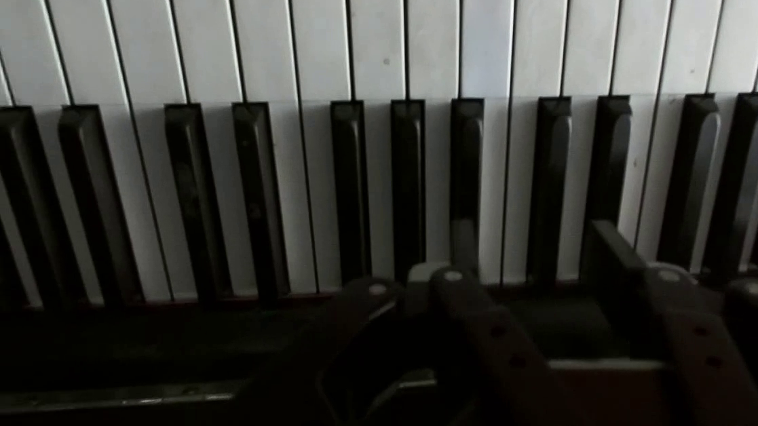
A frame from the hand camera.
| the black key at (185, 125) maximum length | 0.095 m |
